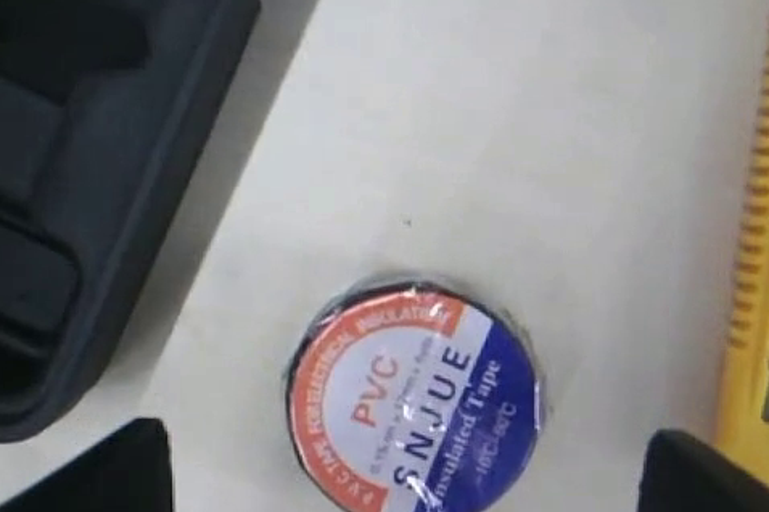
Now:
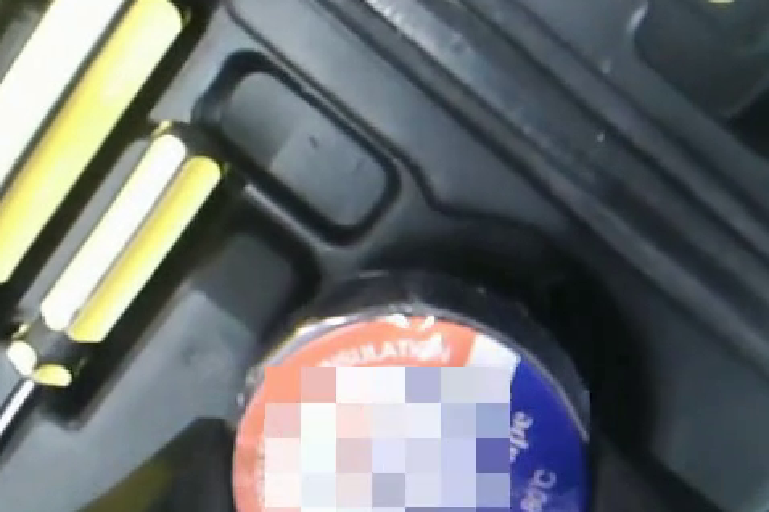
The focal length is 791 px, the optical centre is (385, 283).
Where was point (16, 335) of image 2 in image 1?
out of view
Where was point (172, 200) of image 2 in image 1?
out of view
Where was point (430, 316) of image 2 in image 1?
moved
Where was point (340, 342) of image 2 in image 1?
moved
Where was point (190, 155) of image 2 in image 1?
out of view
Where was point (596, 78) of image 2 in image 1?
out of view
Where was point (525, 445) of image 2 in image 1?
moved
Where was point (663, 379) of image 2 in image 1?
out of view
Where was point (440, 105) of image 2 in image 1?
out of view
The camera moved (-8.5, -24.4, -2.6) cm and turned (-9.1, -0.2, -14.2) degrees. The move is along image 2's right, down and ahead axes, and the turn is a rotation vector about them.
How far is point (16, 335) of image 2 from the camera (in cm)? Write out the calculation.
Match in image 1: out of view, so can't triangulate
Estimated depth ≈ 14.3 cm
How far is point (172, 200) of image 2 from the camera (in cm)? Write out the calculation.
Match in image 1: out of view, so can't triangulate
Estimated depth ≈ 13.0 cm
